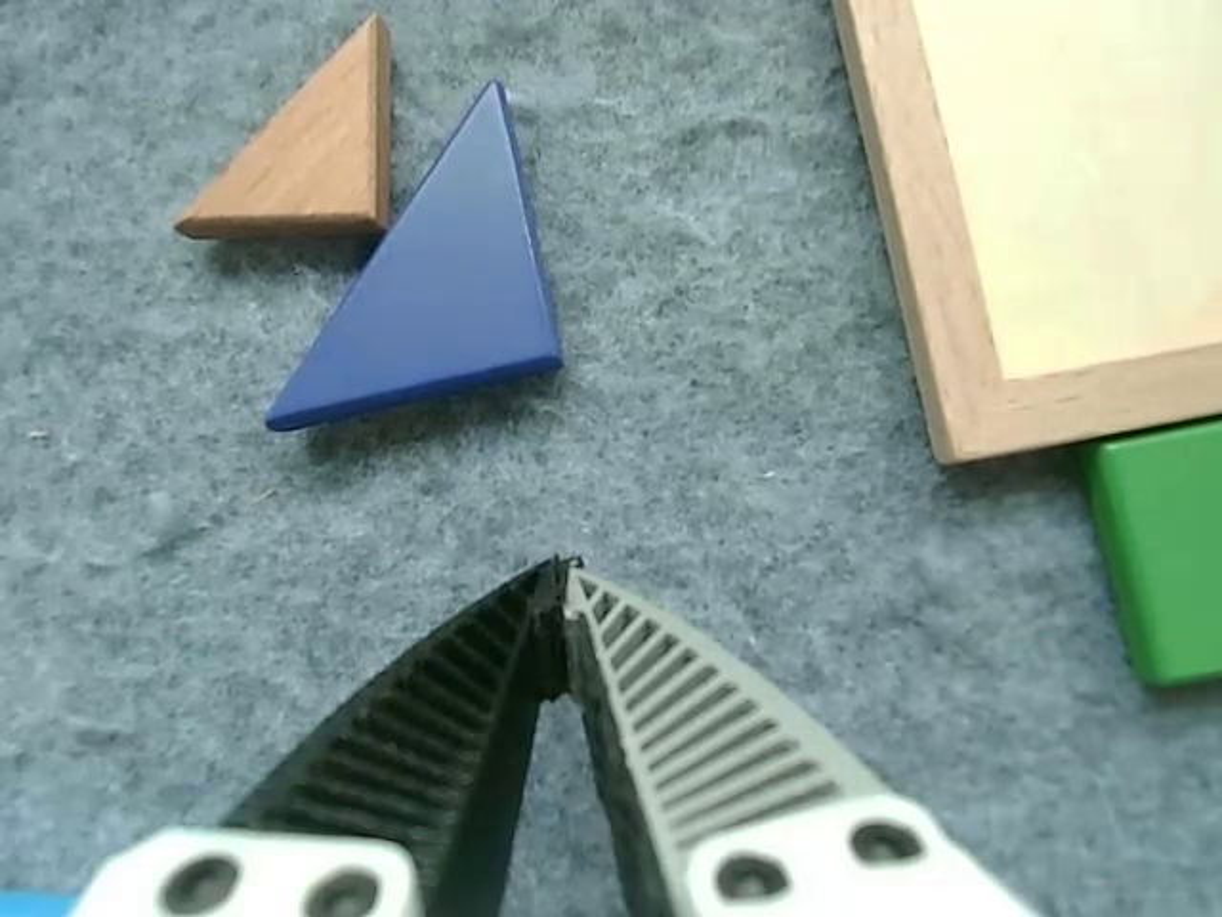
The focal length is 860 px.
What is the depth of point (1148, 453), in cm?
12.1
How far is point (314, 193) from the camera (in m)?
0.14
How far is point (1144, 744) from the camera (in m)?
0.12
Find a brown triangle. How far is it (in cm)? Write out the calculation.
Pixel: (308, 161)
Edge pixels: (273, 118), (386, 226)
Size in the image = √((386 - 273)² + (226 - 118)²) = 156 px
True size ≈ 2.5 cm
Distance = focal length · true size / size in the image = 860 · 2.5 / 156 = 13.8 cm
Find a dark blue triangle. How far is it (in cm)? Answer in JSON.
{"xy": [436, 277], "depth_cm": 13.4}
